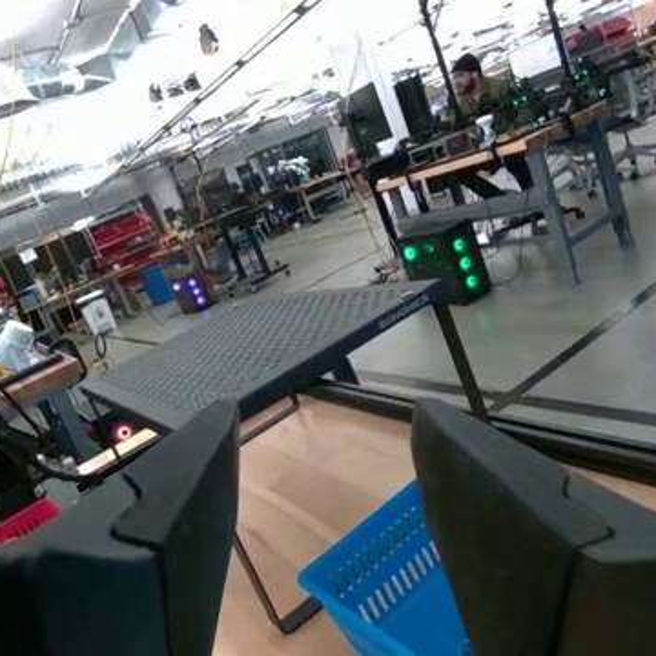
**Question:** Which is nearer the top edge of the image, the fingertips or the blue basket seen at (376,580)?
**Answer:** the fingertips

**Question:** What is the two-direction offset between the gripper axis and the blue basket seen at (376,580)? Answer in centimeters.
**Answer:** 4.8 centimeters to the right; 21.4 centimeters down

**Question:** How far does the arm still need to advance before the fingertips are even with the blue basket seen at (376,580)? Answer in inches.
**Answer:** 7.2 inches

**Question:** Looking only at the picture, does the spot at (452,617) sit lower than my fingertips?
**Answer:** yes

